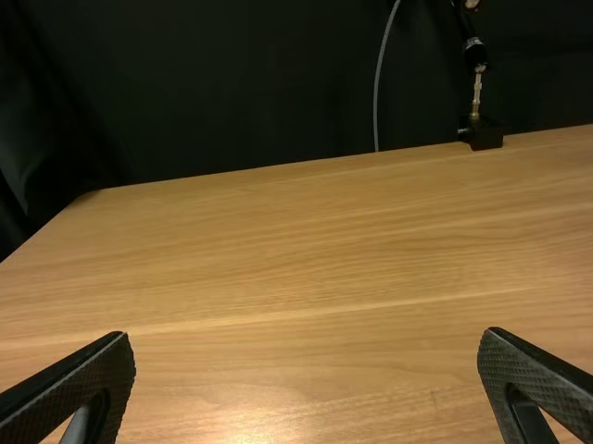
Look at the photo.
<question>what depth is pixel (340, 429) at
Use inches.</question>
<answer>8.7</answer>
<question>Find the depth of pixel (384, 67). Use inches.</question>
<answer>24.4</answer>
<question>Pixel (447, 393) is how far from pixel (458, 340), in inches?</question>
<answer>1.8</answer>
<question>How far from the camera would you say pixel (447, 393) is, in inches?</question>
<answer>9.1</answer>
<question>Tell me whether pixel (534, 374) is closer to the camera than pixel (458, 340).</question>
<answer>yes</answer>
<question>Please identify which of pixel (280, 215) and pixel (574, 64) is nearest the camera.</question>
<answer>pixel (280, 215)</answer>
